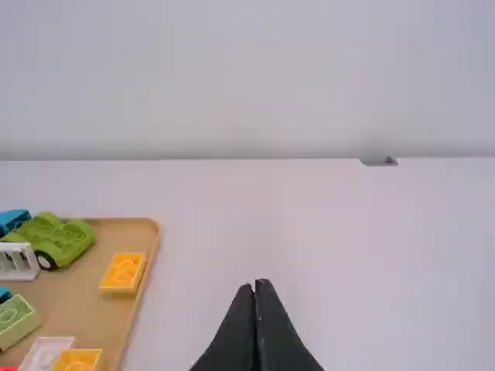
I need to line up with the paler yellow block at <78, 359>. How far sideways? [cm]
13.8 cm left

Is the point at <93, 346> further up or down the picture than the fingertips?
Down

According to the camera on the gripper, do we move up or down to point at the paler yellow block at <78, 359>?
Down

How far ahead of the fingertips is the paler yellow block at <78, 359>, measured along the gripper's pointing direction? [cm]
8.1 cm

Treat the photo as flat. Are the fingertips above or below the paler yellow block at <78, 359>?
Above

